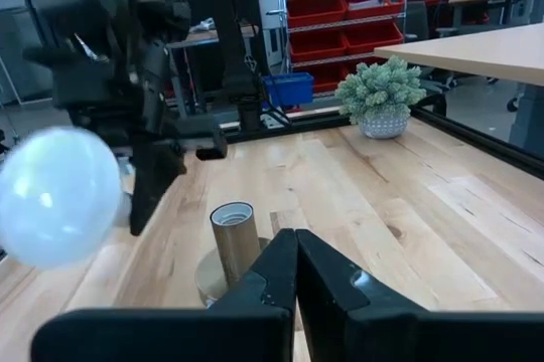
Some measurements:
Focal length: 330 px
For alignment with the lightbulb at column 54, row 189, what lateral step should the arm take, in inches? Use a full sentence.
I need to move sideways to line up with the lightbulb at column 54, row 189, and the move is 5.4 in to the left.
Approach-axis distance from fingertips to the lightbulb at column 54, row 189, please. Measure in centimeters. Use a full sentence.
The fingertips would draw even with the lightbulb at column 54, row 189 after a forward move of 8.7 cm.
